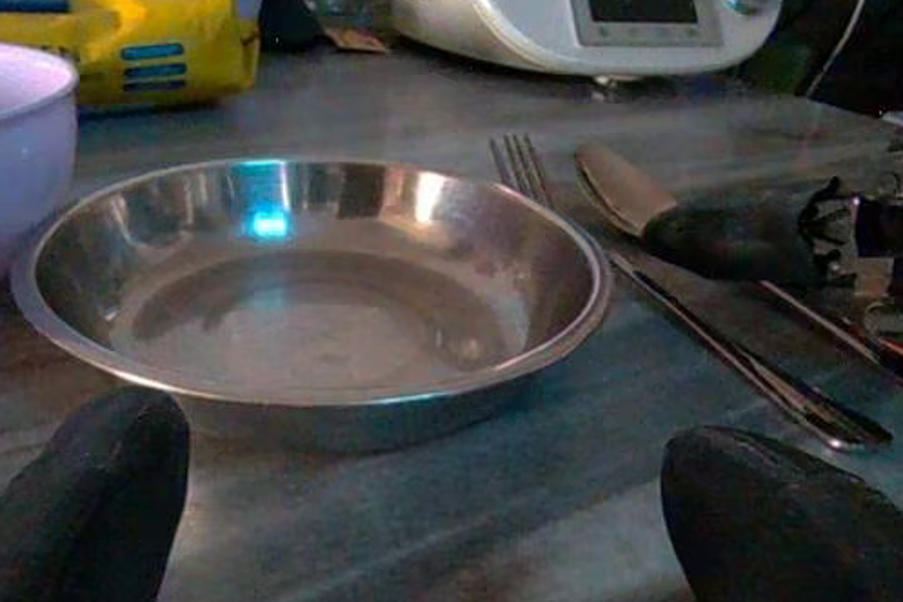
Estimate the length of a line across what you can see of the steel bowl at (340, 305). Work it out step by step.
True size ~ 14.2 cm
Endpoints: (11, 288), (602, 320)
Size in pixels = sqrt((602 - 11)**2 + (320 - 288)**2) = 592 px
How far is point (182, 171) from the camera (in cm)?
23.7
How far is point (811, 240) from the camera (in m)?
0.217
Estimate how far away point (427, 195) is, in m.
0.252
